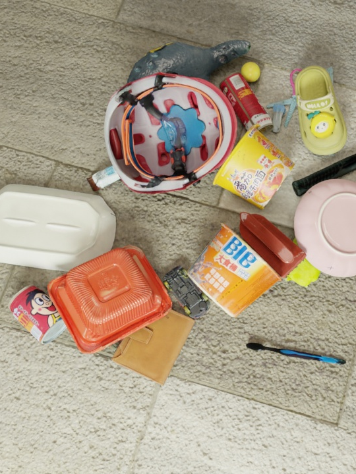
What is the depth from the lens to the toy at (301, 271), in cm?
115.7
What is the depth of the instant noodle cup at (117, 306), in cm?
107.9
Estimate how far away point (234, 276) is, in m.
1.036
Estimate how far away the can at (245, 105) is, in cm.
122.1
